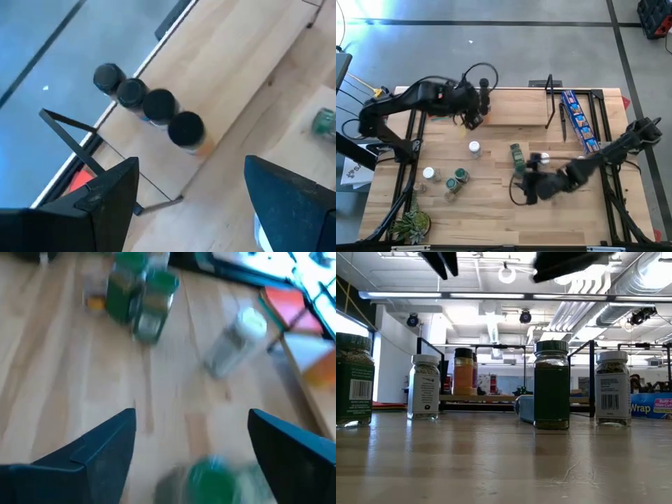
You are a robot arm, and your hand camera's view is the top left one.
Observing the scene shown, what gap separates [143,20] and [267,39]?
1349 mm

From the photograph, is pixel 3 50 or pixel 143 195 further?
pixel 3 50

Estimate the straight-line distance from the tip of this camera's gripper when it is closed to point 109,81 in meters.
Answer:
0.25

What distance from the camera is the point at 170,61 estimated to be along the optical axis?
1.392ft

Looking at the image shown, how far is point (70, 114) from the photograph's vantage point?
152.1cm

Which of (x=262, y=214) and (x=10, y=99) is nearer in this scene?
(x=262, y=214)

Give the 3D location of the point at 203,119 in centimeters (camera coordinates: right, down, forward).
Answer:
(6.0, -1.0, 37.8)

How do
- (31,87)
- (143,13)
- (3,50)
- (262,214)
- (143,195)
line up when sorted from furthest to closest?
(3,50) > (31,87) > (143,13) > (143,195) > (262,214)

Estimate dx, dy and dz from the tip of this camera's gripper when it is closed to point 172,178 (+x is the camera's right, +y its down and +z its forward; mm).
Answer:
(-3, 65, 258)

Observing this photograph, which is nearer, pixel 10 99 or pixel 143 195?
pixel 143 195

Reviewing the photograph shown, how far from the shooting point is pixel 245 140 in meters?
0.39

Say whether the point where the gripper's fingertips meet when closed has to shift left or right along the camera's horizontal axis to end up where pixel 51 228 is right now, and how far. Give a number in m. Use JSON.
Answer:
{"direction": "left", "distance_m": 0.033}

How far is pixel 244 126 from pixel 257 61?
0.368ft

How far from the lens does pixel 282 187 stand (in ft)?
0.25

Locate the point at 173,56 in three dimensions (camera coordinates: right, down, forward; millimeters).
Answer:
(10, -129, 425)

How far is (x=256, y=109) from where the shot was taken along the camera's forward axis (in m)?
0.40

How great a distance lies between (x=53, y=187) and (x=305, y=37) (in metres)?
0.56

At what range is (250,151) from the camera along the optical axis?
38.6 cm

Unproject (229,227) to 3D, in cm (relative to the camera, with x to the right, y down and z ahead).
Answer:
(10.0, 16.6, 36.6)

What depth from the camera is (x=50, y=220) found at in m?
0.04

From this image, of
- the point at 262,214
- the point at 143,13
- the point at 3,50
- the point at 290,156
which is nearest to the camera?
the point at 262,214

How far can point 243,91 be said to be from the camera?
37.1 centimetres

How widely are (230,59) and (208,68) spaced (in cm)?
4.1

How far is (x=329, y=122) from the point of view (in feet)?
1.07

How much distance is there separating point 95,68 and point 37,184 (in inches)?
33.78

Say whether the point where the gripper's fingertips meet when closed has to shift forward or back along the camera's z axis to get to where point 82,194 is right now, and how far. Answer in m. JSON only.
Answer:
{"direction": "back", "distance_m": 0.041}

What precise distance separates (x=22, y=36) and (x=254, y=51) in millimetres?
2108
